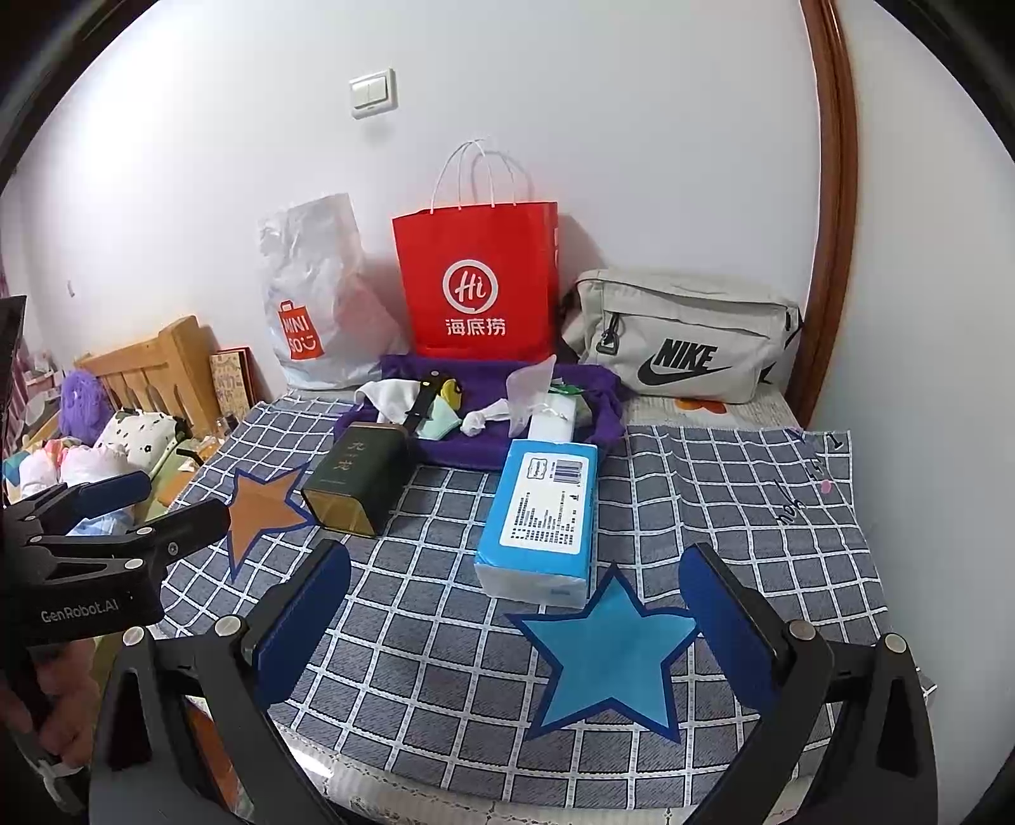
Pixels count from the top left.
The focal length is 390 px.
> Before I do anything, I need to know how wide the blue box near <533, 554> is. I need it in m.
approx. 0.090 m
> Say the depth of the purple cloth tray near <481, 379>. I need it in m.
approx. 0.604 m
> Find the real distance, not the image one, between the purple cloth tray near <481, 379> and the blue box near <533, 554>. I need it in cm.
approx. 36.4 cm
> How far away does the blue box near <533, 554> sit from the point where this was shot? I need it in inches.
approx. 11.5 in
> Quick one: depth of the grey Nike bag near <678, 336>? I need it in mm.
approx. 508 mm
